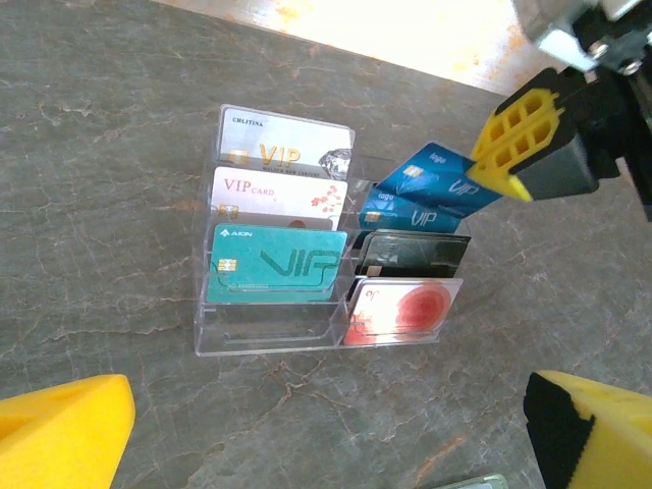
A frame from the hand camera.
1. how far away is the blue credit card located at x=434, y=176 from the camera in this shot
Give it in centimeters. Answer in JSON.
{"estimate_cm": 25.5}
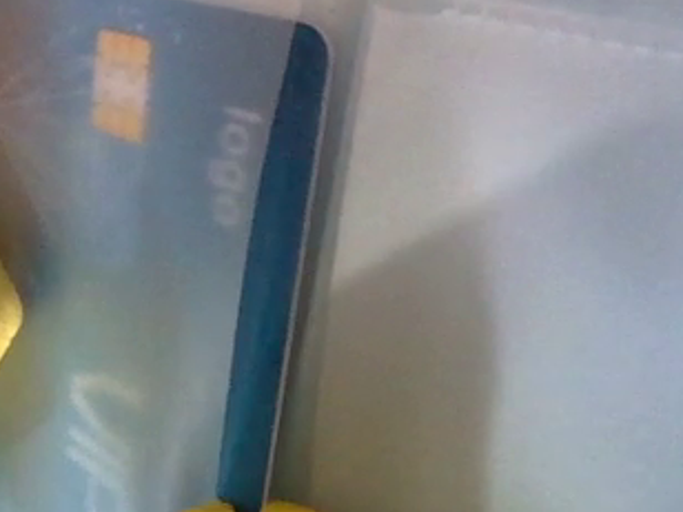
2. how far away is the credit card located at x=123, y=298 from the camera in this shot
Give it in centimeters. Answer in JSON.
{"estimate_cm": 10.9}
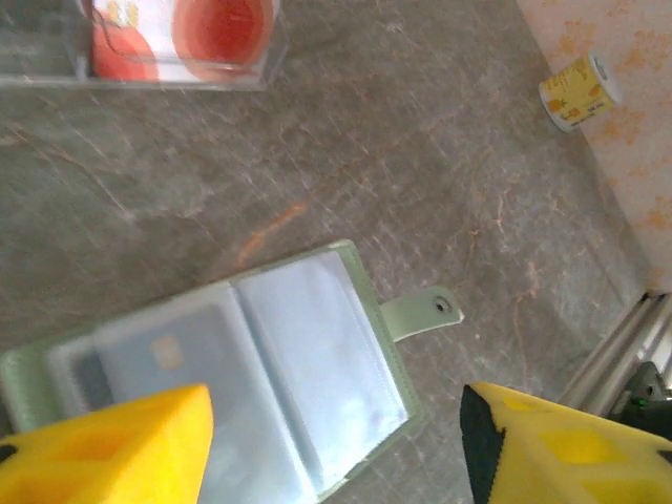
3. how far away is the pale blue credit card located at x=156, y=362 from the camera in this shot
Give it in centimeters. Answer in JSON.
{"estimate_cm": 15.6}
